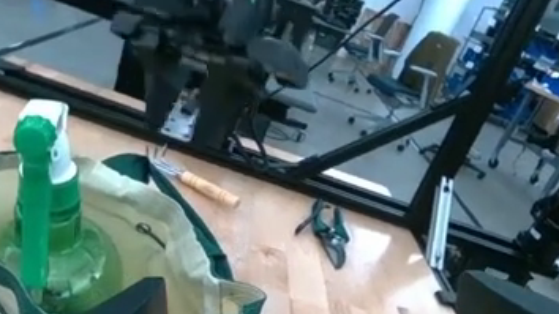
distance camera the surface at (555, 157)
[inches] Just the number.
200.9

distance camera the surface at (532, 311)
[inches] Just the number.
3.3

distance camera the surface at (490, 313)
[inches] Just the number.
3.7

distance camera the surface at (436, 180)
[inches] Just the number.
32.6

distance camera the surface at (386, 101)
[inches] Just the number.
186.0

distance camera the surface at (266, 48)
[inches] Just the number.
15.8

